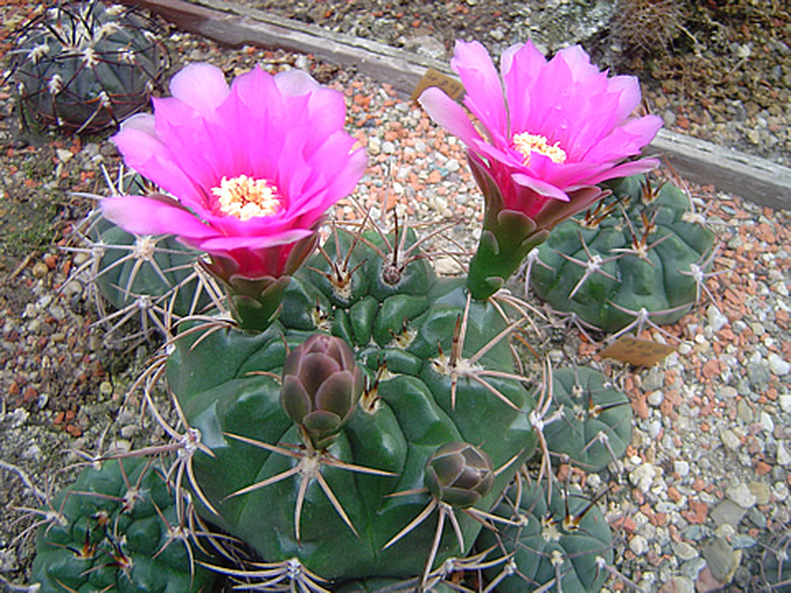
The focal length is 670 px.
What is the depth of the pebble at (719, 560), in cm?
32.6
